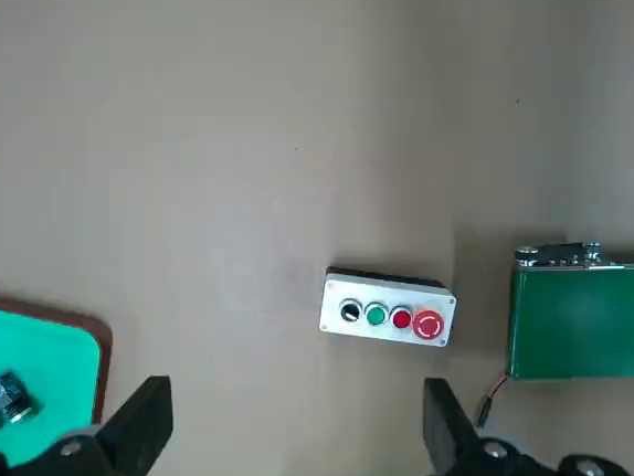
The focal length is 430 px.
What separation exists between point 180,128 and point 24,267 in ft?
1.016

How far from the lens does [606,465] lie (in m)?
0.087

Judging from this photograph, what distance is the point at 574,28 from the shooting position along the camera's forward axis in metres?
0.544

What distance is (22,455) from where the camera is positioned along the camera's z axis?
671 mm

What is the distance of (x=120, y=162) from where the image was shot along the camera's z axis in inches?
23.22

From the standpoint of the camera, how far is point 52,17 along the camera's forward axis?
55.6 cm

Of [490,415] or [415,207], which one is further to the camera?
[490,415]

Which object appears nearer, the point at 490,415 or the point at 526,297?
the point at 526,297

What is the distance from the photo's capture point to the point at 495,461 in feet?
0.297

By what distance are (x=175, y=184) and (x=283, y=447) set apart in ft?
1.431

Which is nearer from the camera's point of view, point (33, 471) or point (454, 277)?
point (33, 471)

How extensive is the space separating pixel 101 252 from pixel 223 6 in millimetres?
375

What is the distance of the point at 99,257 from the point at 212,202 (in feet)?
0.608

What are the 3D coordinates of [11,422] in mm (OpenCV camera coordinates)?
(-451, 273, 629)

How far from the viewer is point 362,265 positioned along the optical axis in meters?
0.611

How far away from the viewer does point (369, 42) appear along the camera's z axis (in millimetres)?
553

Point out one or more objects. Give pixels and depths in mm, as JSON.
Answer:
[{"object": "control box", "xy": [386, 307], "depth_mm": 548}]

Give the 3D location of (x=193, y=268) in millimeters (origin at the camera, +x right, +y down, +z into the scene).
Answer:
(-177, 45, 617)
